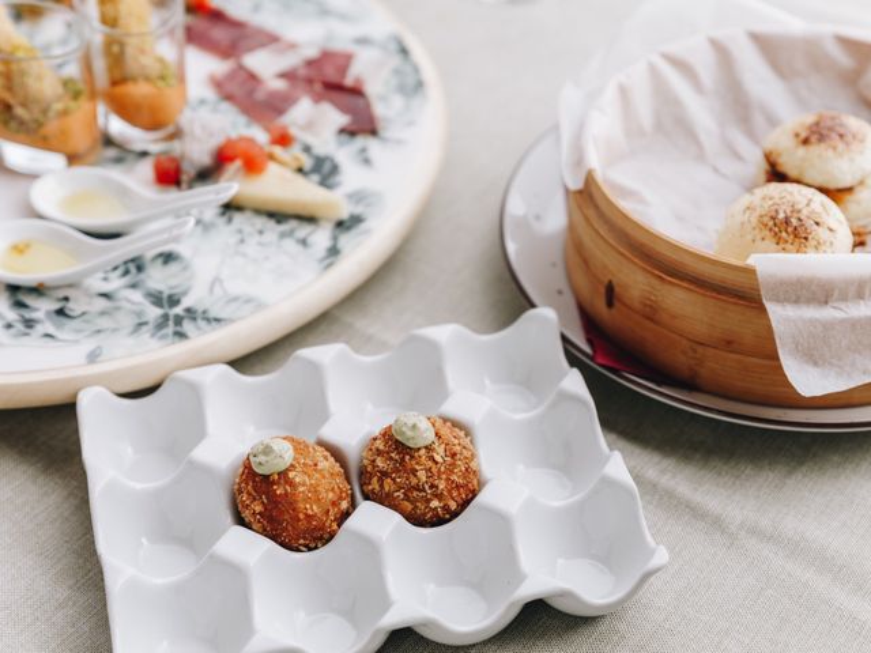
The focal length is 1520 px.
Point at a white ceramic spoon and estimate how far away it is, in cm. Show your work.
Pixel: (123, 193)
Endpoints: (30, 196), (229, 199)
Apparent span = √((229 - 30)² + (199 - 196)²) = 199 px
Actual span ≈ 10.2 cm
Distance from the camera = focal length · actual span / apparent span = 1520 · 10.2 / 199 = 77.9 cm
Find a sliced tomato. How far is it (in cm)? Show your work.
Pixel: (244, 154)
Endpoints: (219, 147), (268, 162)
Apparent span = √((268 - 219)² + (162 - 147)²) = 51 px
Actual span ≈ 2.7 cm
Distance from the camera = focal length · actual span / apparent span = 1520 · 2.7 / 51 = 80.5 cm
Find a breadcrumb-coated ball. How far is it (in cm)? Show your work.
Pixel: (422, 474)
Endpoints: (361, 474), (477, 475)
Apparent span = √((477 - 361)² + (475 - 474)²) = 116 px
Actual span ≈ 5.0 cm
Distance from the camera = focal length · actual span / apparent span = 1520 · 5.0 / 116 = 65.5 cm
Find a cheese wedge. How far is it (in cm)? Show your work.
Pixel: (289, 195)
Endpoints: (236, 180), (347, 207)
Apparent span = √((347 - 236)² + (207 - 180)²) = 114 px
Actual span ≈ 6.0 cm
Distance from the camera = focal length · actual span / apparent span = 1520 · 6.0 / 114 = 80.0 cm
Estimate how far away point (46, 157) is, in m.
0.80
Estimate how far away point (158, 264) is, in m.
0.77
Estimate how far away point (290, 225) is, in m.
0.80
